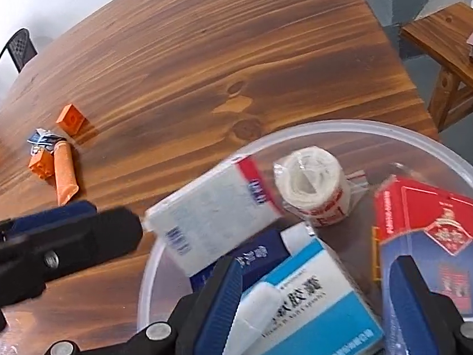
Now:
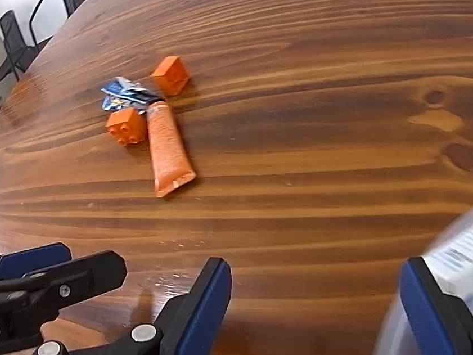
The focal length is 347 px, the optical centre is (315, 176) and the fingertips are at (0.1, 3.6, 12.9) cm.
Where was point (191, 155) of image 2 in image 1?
[79, 175]
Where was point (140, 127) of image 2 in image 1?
[50, 162]
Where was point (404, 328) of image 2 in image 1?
[158, 264]
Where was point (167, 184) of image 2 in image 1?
[64, 198]
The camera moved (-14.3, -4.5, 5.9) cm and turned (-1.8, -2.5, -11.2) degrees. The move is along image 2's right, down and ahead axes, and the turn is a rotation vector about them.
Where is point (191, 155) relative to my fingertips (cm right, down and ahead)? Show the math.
In image 1: (79, 175)
Lens distortion: too large to triangulate
Depth by eye ≈ 28.6 cm
Right of the camera ≈ -10.7 cm
Down from the camera ≈ -1.8 cm
From the fingertips = (right, down, depth) − fingertips = (-10.7, -1.8, 28.6) − (0.1, 3.6, 12.9) = (-10.8, -5.4, 15.7) cm
Is that point where the fingertips would close? no
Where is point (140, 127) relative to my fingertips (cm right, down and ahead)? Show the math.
In image 1: (50, 162)
Lens distortion: too large to triangulate
Depth by eye ≈ 30.6 cm
Right of the camera ≈ -17.0 cm
Down from the camera ≈ -4.8 cm
From the fingertips = (right, down, depth) − fingertips = (-17.0, -4.8, 30.6) − (0.1, 3.6, 12.9) = (-17.1, -8.4, 17.7) cm
Is that point where the fingertips would close? no
